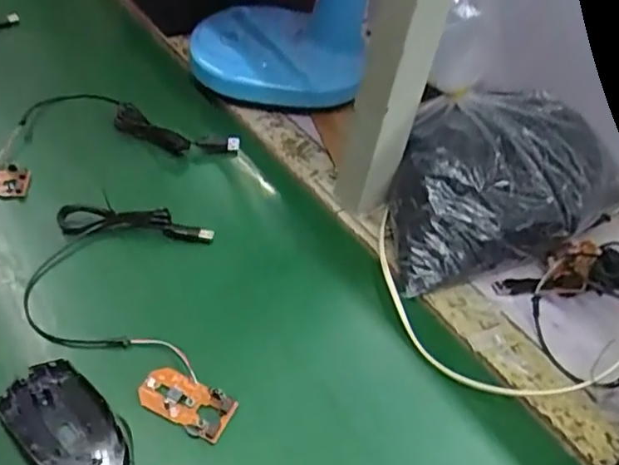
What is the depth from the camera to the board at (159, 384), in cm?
47.1
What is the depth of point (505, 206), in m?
0.497
